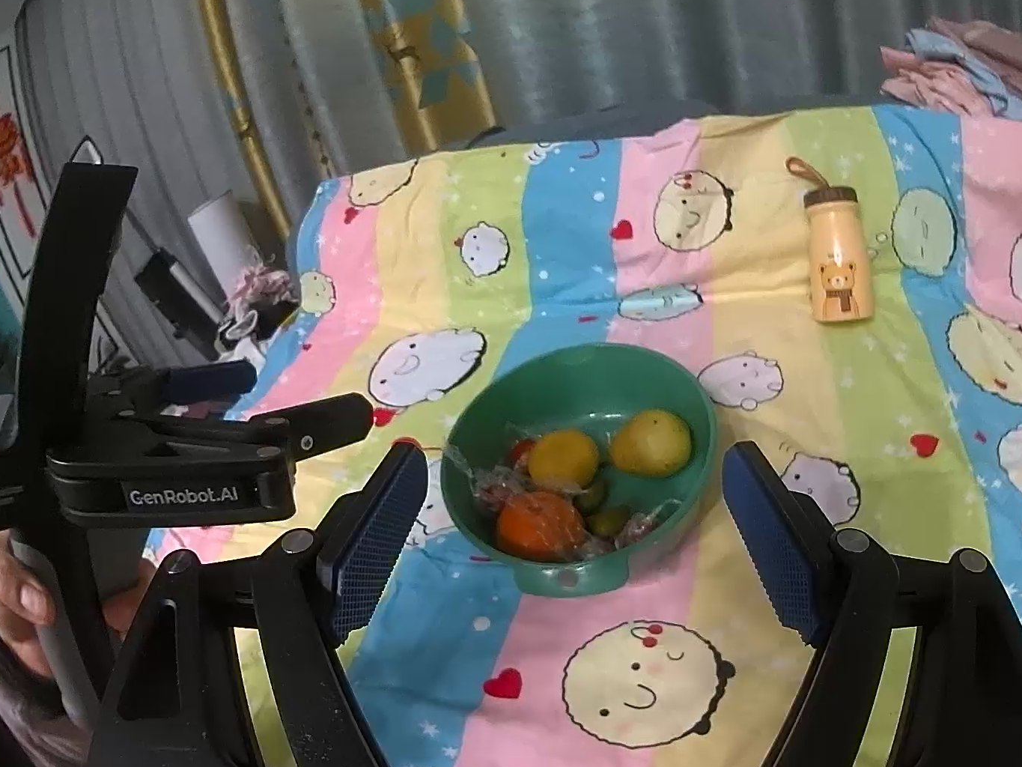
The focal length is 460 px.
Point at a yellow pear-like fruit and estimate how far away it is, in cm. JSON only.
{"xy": [651, 443], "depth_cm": 34.0}
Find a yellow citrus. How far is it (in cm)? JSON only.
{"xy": [564, 455], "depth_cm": 35.3}
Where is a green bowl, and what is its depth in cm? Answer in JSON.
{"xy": [580, 380], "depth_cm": 41.3}
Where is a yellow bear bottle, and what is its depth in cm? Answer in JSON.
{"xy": [839, 254], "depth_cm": 41.6}
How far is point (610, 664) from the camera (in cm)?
24.4
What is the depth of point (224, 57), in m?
0.795
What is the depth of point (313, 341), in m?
0.663
